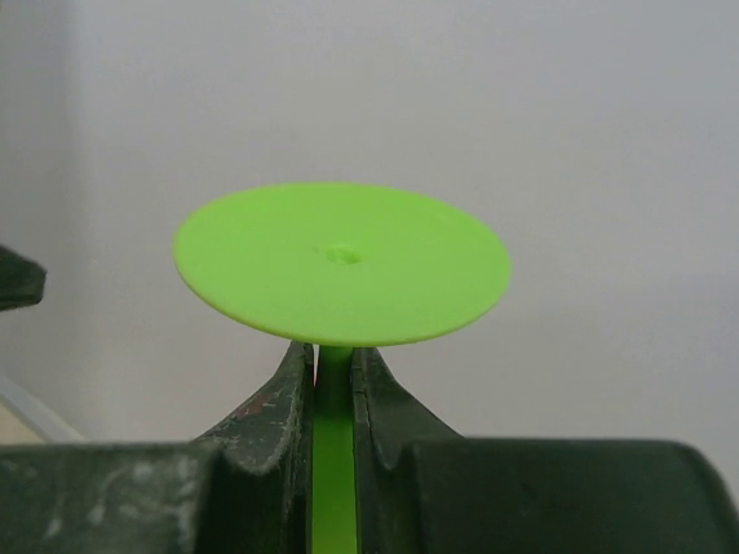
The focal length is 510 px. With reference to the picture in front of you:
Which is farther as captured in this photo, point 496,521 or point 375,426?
point 375,426

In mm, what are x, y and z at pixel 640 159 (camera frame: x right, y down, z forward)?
(212, -92, 400)

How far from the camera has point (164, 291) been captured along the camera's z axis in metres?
0.592

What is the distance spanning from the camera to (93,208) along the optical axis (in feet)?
2.001

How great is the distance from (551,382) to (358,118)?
29.6 cm

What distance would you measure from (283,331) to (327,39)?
0.440 meters

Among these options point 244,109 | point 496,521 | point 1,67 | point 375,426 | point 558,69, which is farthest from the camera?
point 1,67

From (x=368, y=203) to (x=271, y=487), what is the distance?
0.098m

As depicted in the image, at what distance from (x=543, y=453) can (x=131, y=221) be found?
636 mm

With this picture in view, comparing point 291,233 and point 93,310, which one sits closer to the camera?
point 291,233

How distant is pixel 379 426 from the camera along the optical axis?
0.084 meters

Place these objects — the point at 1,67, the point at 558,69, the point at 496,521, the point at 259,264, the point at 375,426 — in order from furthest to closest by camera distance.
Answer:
the point at 1,67
the point at 558,69
the point at 259,264
the point at 375,426
the point at 496,521

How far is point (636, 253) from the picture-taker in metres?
0.413

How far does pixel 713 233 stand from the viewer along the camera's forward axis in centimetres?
39.3

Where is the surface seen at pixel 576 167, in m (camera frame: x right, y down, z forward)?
(0.168, -0.089, 0.416)

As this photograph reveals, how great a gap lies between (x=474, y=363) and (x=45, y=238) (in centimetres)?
56.8

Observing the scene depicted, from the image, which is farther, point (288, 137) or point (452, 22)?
point (288, 137)

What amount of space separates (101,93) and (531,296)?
52.4 cm

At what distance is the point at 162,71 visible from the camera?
53.7 centimetres

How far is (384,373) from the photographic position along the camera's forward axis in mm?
113

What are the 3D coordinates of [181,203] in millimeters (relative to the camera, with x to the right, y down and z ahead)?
(-211, -83, 561)

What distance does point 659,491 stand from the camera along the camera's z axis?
1.30 inches

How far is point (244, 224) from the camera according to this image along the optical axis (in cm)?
12.1
